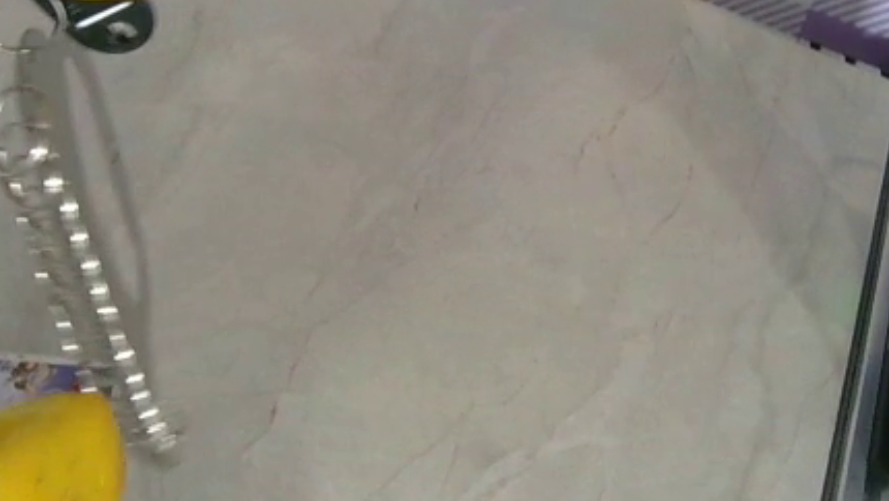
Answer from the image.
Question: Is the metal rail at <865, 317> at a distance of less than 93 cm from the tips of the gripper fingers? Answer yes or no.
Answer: Yes

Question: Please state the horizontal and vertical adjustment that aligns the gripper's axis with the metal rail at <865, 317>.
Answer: 19.2 cm right, 21.9 cm down

